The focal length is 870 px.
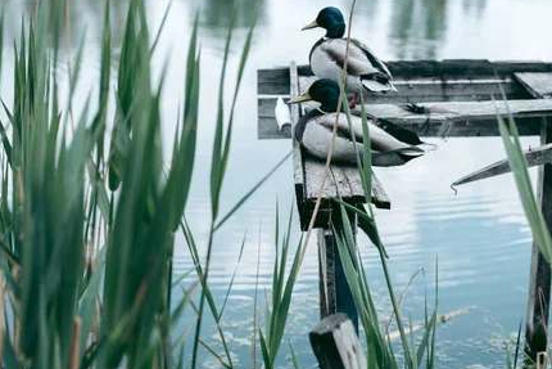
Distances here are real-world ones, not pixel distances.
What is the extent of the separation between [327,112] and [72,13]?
29.9 ft

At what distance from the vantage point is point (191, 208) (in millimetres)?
6728

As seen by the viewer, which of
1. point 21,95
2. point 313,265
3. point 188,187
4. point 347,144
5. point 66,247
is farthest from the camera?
point 313,265

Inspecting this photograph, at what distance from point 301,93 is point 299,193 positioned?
137 cm

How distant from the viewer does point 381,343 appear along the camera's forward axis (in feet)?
5.01

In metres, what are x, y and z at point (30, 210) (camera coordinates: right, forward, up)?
(-0.30, 1.05, -0.03)

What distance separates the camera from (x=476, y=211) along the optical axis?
6739 mm

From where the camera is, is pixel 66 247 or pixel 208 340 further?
pixel 208 340

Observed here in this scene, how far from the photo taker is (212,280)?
19.0 feet

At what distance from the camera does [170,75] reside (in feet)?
31.6

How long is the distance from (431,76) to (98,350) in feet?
11.8

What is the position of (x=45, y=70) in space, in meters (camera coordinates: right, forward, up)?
(-0.38, 1.42, 0.19)

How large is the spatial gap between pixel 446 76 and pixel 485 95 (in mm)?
236

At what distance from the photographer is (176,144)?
4.39 feet

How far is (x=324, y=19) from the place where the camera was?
4.08 meters

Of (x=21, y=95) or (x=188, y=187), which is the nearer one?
(x=188, y=187)

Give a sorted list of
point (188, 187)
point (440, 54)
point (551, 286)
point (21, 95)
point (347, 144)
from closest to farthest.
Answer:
point (188, 187) < point (21, 95) < point (347, 144) < point (551, 286) < point (440, 54)

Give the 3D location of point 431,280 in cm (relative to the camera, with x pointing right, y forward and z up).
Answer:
(99, 551, -61)

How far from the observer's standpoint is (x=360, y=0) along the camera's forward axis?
1274 centimetres

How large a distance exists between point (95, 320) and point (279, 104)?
7.17 feet

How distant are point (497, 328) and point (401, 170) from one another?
2780mm

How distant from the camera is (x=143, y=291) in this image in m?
1.06
